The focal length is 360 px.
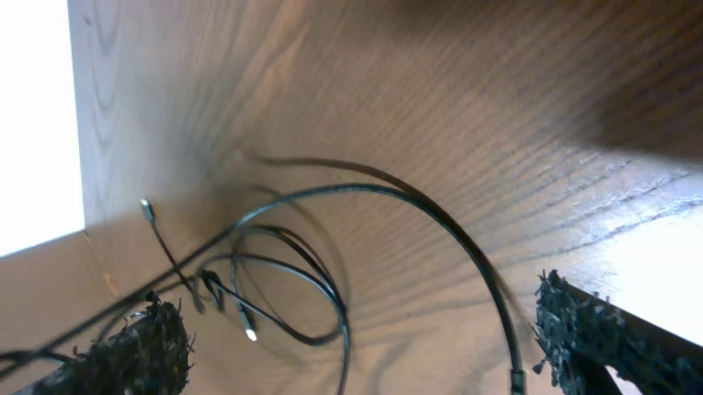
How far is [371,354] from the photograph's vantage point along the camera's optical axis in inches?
10.16

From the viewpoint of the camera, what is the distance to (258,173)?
10.90 inches

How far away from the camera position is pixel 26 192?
0.70 metres

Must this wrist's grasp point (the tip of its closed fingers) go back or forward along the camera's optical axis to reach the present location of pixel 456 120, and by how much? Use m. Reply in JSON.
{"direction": "forward", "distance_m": 0.062}

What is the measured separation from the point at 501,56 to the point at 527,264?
8.9 cm

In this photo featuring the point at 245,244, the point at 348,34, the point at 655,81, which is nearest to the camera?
the point at 655,81

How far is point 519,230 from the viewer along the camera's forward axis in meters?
0.15

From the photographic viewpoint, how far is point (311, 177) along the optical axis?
0.23 meters

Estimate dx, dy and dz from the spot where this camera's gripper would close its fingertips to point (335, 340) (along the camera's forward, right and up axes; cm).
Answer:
(18.9, -1.0, -8.1)

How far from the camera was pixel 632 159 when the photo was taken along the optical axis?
0.393 feet

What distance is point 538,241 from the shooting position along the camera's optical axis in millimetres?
150

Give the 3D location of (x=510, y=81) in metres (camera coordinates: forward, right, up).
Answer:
(0.137, 0.063, 0.044)

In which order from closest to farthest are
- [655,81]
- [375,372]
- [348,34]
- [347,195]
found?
[655,81] < [348,34] < [347,195] < [375,372]

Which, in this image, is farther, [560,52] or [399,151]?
[399,151]

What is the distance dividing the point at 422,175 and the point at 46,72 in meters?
0.61

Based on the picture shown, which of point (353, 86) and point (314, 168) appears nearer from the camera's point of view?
point (353, 86)

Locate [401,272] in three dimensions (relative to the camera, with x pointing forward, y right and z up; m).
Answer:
(0.211, 0.031, -0.045)

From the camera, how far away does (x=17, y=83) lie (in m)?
0.50

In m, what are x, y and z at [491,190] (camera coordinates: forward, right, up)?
(0.157, 0.063, 0.002)

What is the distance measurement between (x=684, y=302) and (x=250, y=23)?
253mm

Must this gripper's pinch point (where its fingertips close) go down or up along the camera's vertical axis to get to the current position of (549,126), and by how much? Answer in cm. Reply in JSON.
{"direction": "up", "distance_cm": 6.1}

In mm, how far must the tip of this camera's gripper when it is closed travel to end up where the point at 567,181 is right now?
102

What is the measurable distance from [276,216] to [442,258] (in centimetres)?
14.2

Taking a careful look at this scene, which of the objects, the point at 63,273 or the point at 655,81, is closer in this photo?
the point at 655,81

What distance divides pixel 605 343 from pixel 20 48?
0.66 m

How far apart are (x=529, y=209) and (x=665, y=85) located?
0.197 ft

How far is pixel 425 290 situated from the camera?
0.20 m
